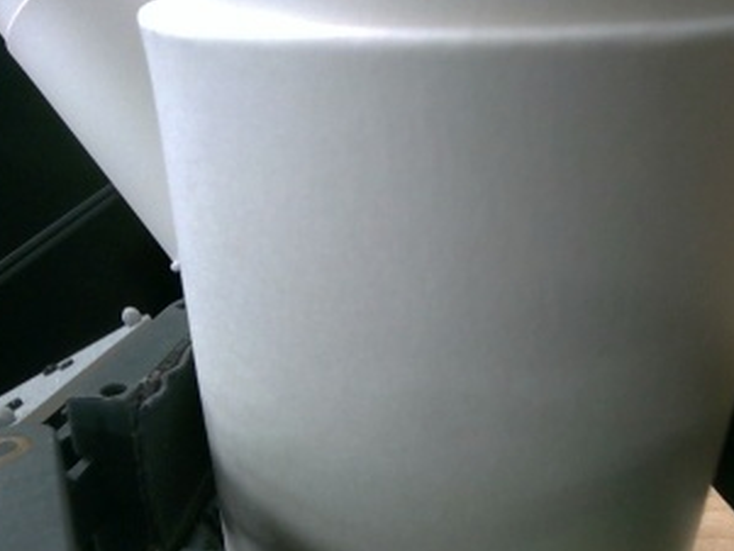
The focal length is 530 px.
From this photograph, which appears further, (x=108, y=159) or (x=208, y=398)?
(x=108, y=159)

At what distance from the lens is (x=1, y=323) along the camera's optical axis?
1.185 meters

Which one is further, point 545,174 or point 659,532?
point 659,532

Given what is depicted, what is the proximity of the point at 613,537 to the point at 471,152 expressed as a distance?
5.0 centimetres

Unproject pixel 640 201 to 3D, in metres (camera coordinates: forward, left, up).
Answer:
(0.044, -0.024, 0.006)

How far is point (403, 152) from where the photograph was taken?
0.142 feet

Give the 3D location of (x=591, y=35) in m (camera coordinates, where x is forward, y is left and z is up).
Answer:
(0.039, -0.017, 0.018)

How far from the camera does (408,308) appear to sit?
49mm

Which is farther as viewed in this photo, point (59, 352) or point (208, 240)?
point (59, 352)

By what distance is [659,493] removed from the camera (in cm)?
6.1

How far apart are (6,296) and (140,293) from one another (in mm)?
273

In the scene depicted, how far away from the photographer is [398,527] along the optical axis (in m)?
0.060

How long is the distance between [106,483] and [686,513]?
73 mm

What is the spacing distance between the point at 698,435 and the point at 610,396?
18 millimetres

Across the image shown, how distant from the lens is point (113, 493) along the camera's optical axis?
0.220 ft

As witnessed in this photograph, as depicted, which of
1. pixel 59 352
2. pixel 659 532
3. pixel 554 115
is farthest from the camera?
pixel 59 352

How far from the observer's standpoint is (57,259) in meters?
1.254

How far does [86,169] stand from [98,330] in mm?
384

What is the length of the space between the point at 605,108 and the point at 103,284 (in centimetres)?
142.6

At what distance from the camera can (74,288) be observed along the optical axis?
4.175ft

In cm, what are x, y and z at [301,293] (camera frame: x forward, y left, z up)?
(5.2, 0.6, -0.2)

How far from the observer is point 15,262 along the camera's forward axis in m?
1.202

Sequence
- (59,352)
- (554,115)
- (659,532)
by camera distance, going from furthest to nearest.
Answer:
(59,352) > (659,532) > (554,115)
